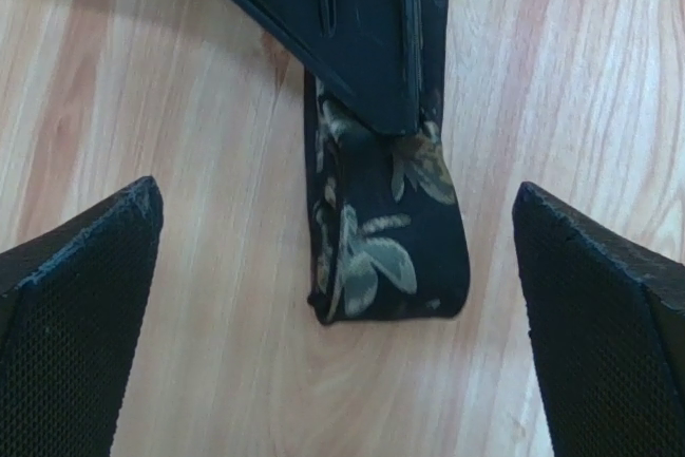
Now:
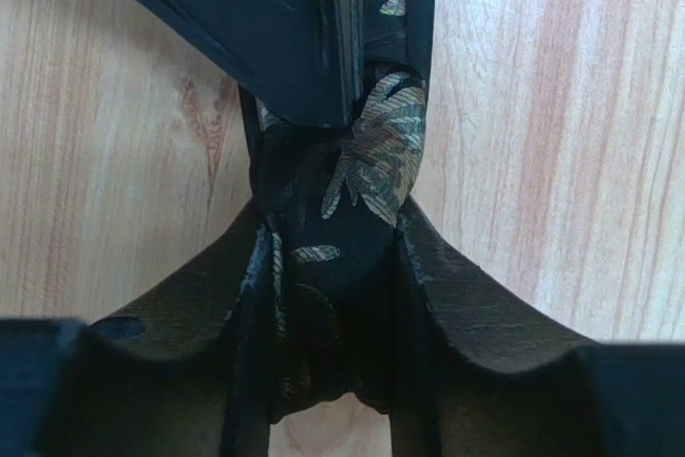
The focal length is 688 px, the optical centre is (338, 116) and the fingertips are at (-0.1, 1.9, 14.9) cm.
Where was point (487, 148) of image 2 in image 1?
[475, 84]
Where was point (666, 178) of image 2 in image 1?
[608, 118]
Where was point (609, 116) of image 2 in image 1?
[567, 69]
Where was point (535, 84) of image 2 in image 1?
[513, 41]
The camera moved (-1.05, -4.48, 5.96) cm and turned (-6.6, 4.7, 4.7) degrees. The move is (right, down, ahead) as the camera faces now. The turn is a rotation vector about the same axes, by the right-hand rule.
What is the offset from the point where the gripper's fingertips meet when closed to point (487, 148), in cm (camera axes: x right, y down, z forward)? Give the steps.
Match in image 1: (475, 84)
Lens distortion: small
With the camera's turn undone = (475, 84) rotated by (6.6, -4.7, -4.7) degrees = (412, -4)
Parallax in y = -4 - 148 = -152 px
Pixels from centre = -4 - 116 = -120 px
Depth = (focal length × move down - pixels from centre × move ahead) / parallax = (688 × (-4.48) - (-120) × 5.96) / (-152) = (-3082.24 - (-715.2)) / (-152) = -2367.04 / (-152) = 15.6 cm
Right of the camera = (x - centre x) × depth / focal length = (487 - 338) × 15.6 / 688 = 3.4 cm
Down from the camera = (y - centre y) × depth / focal length = (148 - 116) × 15.6 / 688 = 0.7 cm
From the fingertips = (right, down, depth) - fingertips = (3.4, 0.7, 15.6) - (-0.1, 1.9, 14.9) = (3.5, -1.2, 0.7) cm
Between the fingers? maybe
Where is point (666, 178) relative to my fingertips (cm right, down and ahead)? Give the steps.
Match in image 1: (608, 118)
Lens distortion: small
With the camera's turn undone = (608, 118) rotated by (6.6, -4.7, -4.7) degrees = (543, 20)
Parallax in y = 20 - 178 = -158 px
Pixels from centre = 20 - 116 = -96 px
Depth = (focal length × move down - pixels from centre × move ahead) / parallax = (688 × (-4.48) - (-96) × 5.96) / (-158) = (-3082.24 - (-572.16)) / (-158) = -2510.08 / (-158) = 15.9 cm
Right of the camera = (x - centre x) × depth / focal length = (666 - 338) × 15.9 / 688 = 7.6 cm
Down from the camera = (y - centre y) × depth / focal length = (178 - 116) × 15.9 / 688 = 1.4 cm
From the fingertips = (right, down, depth) - fingertips = (7.6, 1.4, 15.9) - (-0.1, 1.9, 14.9) = (7.7, -0.5, 1.0) cm
Between the fingers? no
